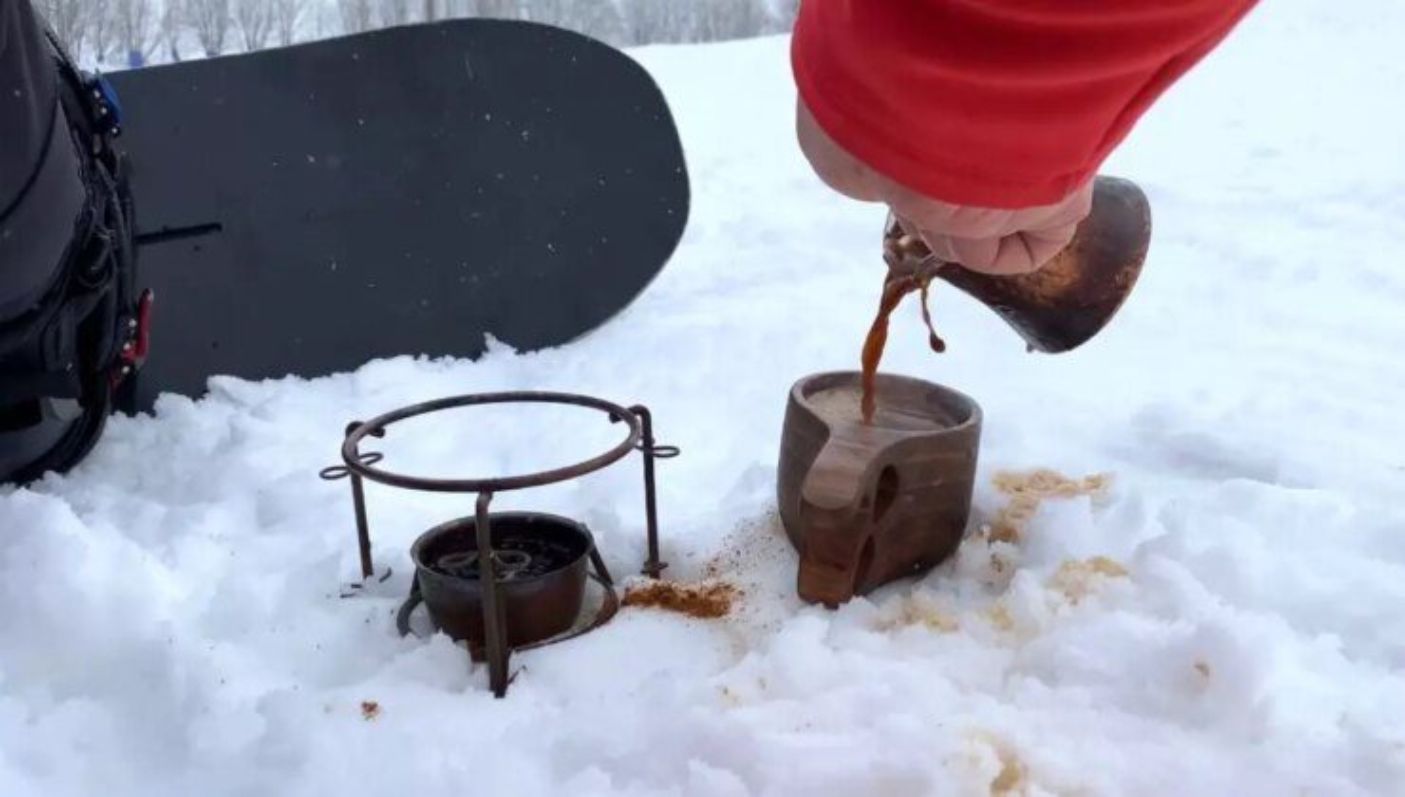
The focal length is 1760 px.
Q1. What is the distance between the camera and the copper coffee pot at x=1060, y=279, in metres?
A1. 0.714 m from the camera.

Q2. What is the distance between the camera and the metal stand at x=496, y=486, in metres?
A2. 0.670 m from the camera.

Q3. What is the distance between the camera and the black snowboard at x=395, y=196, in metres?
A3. 1.088 m from the camera.

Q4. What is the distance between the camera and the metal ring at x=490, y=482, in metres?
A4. 0.669 m from the camera.

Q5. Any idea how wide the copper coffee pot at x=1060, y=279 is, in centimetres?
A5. Somewhere near 7.1 cm.

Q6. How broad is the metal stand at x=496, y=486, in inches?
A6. Something like 5.3 in.

